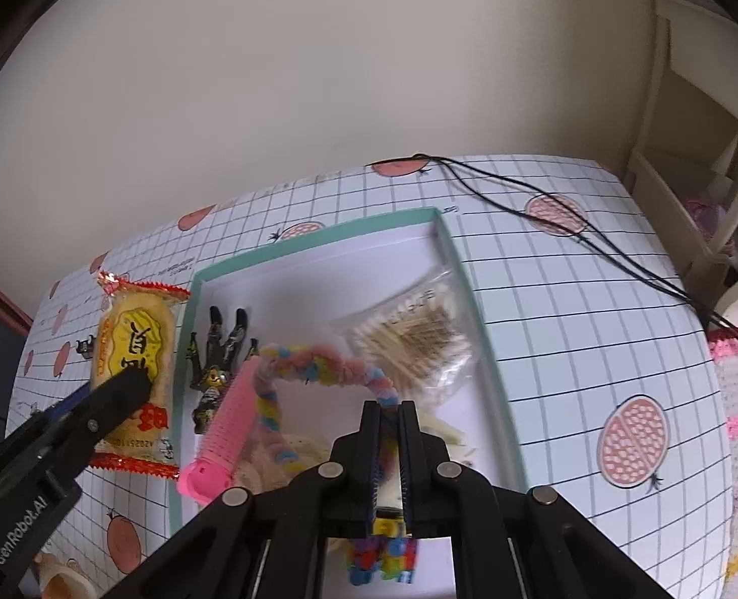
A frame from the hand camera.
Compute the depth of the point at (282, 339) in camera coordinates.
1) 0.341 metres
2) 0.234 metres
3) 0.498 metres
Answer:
2)
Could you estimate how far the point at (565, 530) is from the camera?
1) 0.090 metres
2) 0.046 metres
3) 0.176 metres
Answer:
2)
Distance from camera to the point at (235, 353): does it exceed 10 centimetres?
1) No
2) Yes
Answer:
2)
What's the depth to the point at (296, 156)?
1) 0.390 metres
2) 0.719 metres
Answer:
1)
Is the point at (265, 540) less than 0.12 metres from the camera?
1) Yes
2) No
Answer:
1)
